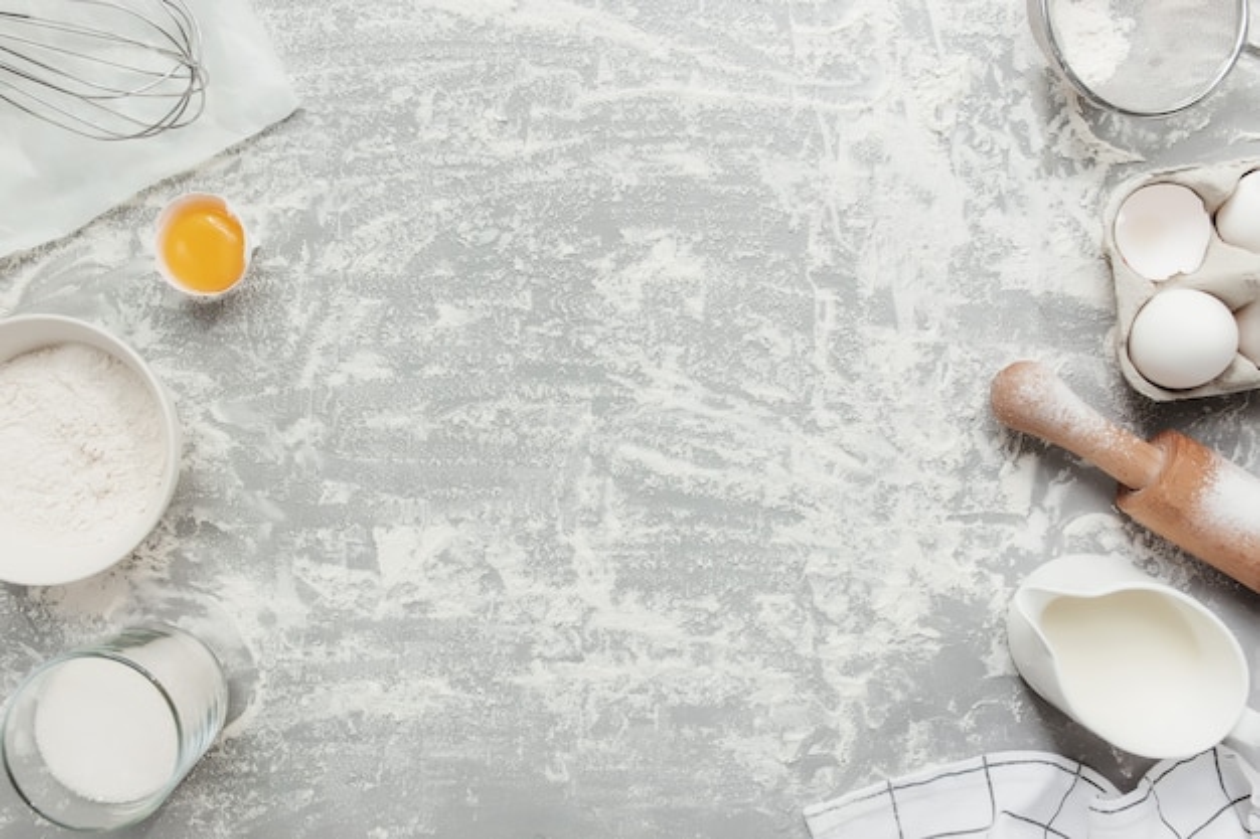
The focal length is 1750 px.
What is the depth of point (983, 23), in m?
0.77
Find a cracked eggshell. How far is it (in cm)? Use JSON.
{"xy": [1162, 230], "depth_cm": 74.9}
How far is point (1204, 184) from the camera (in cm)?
73.3
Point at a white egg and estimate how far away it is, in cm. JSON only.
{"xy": [1182, 339], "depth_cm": 71.5}
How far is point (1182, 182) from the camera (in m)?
0.74
